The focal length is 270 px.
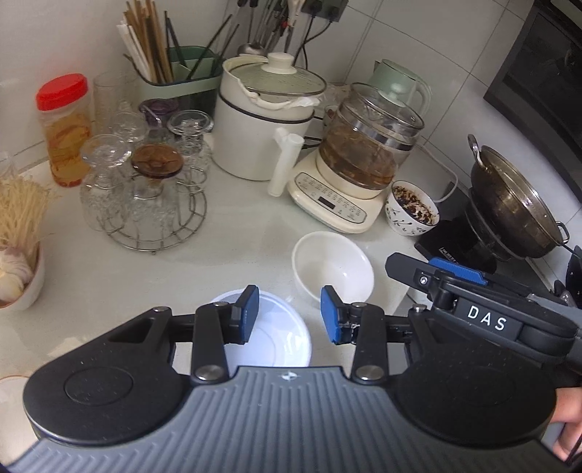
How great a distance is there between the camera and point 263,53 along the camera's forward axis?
464mm

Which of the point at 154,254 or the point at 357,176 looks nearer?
the point at 154,254

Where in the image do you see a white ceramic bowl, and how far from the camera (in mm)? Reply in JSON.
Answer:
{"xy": [333, 271], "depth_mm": 407}

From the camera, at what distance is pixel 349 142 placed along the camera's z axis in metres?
0.427

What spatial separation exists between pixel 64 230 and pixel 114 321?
166 mm

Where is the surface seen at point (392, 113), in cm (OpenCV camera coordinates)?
(15.6, -17.7, 37.2)

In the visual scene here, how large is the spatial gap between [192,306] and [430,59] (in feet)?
3.250

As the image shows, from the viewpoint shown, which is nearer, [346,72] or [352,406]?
[352,406]

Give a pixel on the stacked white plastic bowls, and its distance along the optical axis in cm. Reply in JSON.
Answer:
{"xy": [280, 337], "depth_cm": 29.8}

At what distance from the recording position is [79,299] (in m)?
0.251

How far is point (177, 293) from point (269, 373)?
28.6cm

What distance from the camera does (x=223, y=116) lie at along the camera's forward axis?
1.318 ft

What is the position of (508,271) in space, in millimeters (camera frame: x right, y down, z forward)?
(648, 127, 612)

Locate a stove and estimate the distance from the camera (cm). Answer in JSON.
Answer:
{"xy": [451, 245], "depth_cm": 54.7}

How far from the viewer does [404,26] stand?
70.2 cm

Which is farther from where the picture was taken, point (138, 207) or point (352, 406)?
point (138, 207)

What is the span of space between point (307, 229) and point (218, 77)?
0.315 m

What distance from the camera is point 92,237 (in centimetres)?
30.7

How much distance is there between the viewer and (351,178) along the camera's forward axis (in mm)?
462

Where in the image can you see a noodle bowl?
(18,262)

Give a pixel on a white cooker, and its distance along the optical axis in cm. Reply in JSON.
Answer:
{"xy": [262, 120], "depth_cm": 38.0}

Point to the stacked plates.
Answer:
(9, 391)

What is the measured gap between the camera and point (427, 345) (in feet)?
0.223
